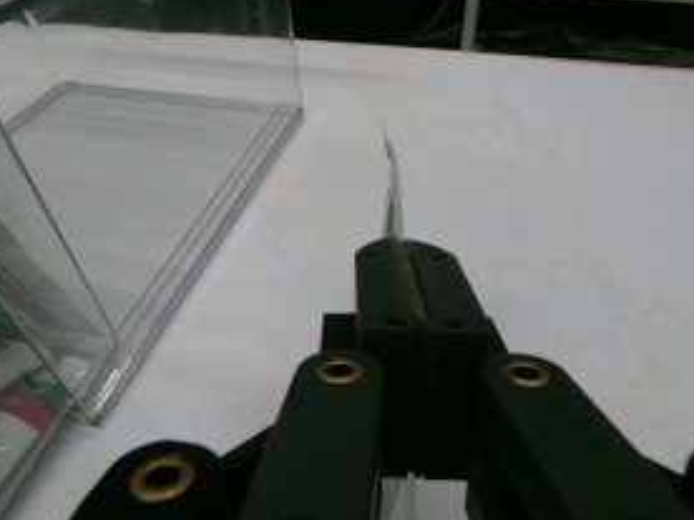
**The surface at (655, 174) nearer to the lens than the surface at (174, 139)?**
no

**Depth reading at the surface at (71, 496)? I need it in millimeters. Digits only.**
150

**What's the depth of the surface at (481, 43) in this frame? I need it in millimeters. Digits only.**
1884

**What's the range from the camera to the surface at (365, 486)? I need it in millimeters. Digits only.**
53

**What is the Euclidean distance between the surface at (481, 43) and the surface at (94, 209)? I need it in millimeters. Digits only.**
1957

**What's the depth to the surface at (94, 209)? I need it in millimeters. Digits only.**
149

**how far between the surface at (365, 486) and the surface at (174, 139)
I need it in millimeters. Digits only.**
154

**Estimate how far from the lens the surface at (31, 370) is. I need it in millimeters. Digits only.**
159

